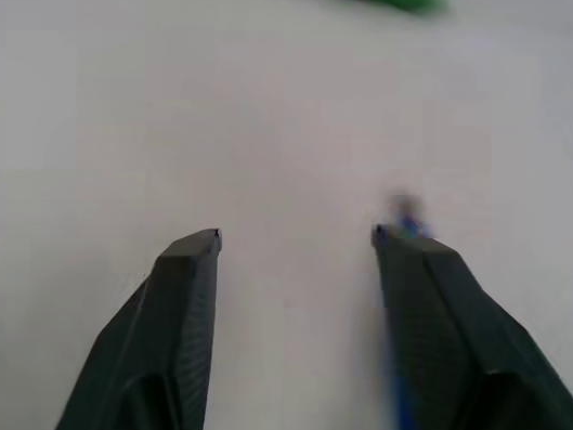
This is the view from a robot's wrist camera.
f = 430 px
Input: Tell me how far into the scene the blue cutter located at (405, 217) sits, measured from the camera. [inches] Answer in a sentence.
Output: From the lens, the blue cutter located at (405, 217) is about 6.2 inches away.
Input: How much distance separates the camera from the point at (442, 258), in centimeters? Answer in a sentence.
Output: The point at (442, 258) lies at roughly 7.4 centimeters from the camera.
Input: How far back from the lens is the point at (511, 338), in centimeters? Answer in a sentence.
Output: From the viewpoint of this photo, the point at (511, 338) is 6.3 centimeters away.
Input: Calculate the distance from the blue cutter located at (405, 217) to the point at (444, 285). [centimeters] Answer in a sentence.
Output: The actual distance between the blue cutter located at (405, 217) and the point at (444, 285) is close to 9.1 centimeters.
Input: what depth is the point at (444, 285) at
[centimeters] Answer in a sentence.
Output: The depth of the point at (444, 285) is 6.8 centimeters.
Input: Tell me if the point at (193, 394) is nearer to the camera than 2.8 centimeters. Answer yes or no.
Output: no
